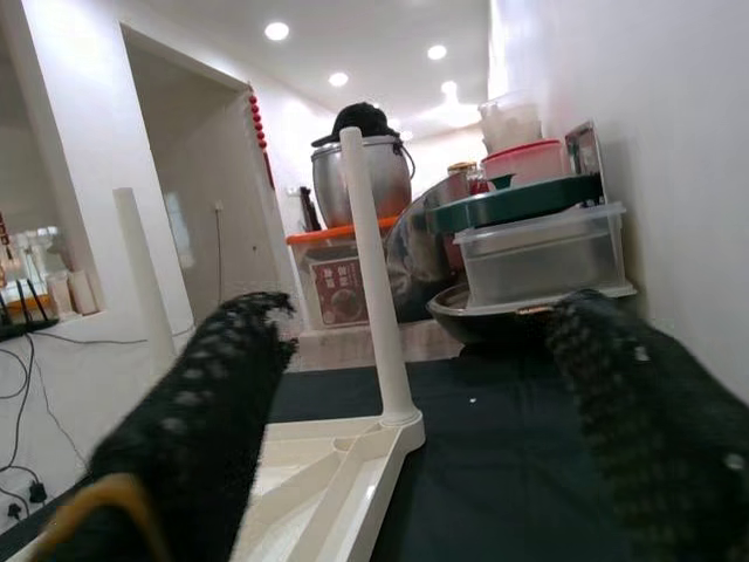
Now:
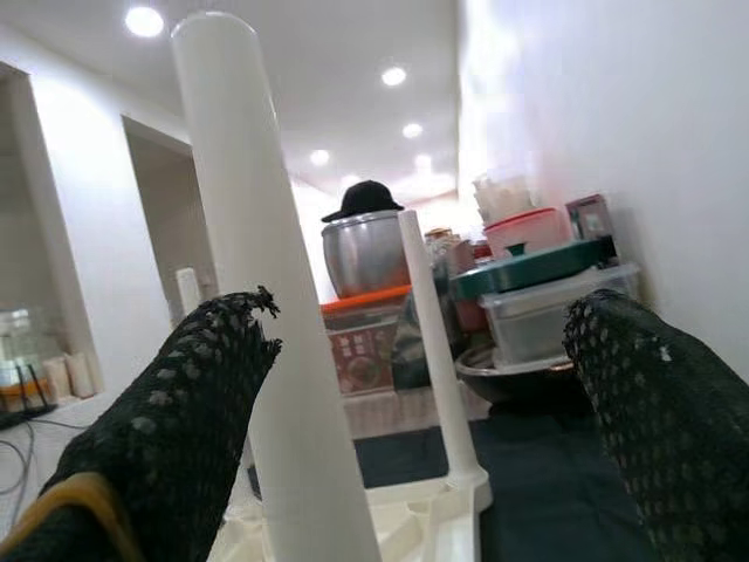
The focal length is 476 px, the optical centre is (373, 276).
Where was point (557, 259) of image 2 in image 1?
[539, 195]
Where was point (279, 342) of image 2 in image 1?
on the gripper
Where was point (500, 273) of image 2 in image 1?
[478, 207]
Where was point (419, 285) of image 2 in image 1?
[357, 213]
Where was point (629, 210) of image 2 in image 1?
[620, 143]
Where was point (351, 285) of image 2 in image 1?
[339, 213]
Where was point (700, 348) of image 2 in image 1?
on the gripper
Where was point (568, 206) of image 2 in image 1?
[567, 138]
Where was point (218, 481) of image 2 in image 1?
on the gripper
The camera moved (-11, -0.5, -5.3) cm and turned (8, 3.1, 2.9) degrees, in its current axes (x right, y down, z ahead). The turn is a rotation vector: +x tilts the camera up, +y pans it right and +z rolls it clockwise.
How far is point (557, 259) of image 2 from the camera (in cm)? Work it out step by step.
In image 1: (539, 195)
Lens distortion: small
Without the rotation = (539, 195) rotated by (-8, -3.1, -2.9) degrees = (506, 256)
Disparity in x = 506 - 557 = -51 px
Pixels from centre = 506 - 373 = 133 px
Depth = (focal length * move right - pixels from centre * move ahead) / disparity = (476 * (-11) - 133 * (-5.3)) / (-51) = (-5236 - (-704.9)) / (-51) = -4531.1 / (-51) = 88.8 cm
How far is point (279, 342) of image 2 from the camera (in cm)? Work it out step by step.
In image 1: it moves with the camera, so can't triangulate
Depth ~ 10.1 cm
